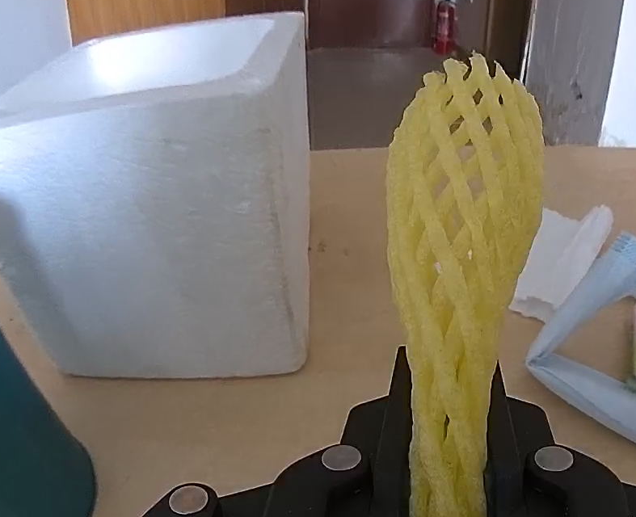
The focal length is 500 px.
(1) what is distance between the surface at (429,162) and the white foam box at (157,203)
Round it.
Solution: Around 6 in.
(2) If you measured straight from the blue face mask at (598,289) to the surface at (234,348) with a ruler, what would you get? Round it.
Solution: 7 in or so.
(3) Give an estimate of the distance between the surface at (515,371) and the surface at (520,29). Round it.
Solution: 115 in or so.
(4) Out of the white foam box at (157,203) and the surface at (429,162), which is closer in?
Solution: The nearer one is the surface at (429,162).
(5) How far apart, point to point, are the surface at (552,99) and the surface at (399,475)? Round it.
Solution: roughly 84 in
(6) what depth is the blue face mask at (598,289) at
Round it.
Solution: It's roughly 8 in from the lens.
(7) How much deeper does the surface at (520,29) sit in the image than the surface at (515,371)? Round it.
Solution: Around 91 in deeper.
